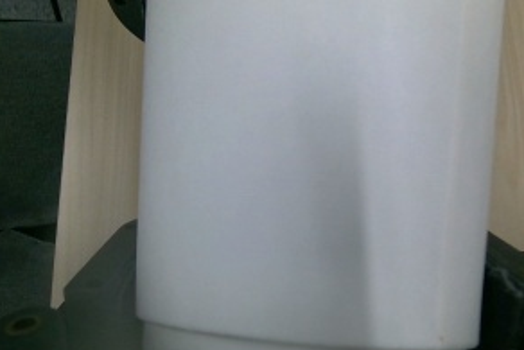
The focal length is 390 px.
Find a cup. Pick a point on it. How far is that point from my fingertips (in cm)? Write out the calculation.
Where the fingertips would meet: pixel (290, 237), depth ≈ 11.2 cm
Cup: pixel (309, 180), depth ≈ 6.3 cm
Forward = object depth - fingertip depth = 6.3 - 11.2 = -4.9 cm
Right of the fingertips ≈ -0.1 cm
Down from the fingertips ≈ -1.2 cm
Distance = √(forward² + right² + down²) = √((-4.9)² + (-0.1)² + (-1.2)²) = 5.0 cm
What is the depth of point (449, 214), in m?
0.066
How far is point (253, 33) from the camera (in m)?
0.063
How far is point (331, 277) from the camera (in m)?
0.063
